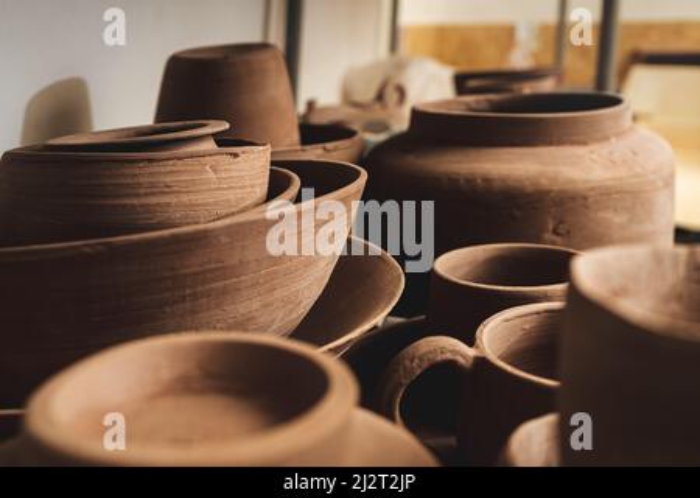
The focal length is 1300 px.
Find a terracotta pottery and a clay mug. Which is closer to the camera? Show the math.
Terracotta pottery: at (529, 175), depth ≈ 87.8 cm
Clay mug: at (486, 377), depth ≈ 67.2 cm
Depths: 67.2 < 87.8
Answer: clay mug
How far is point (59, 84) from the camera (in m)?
1.010
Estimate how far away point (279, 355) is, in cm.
54.6
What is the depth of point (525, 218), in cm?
88.3
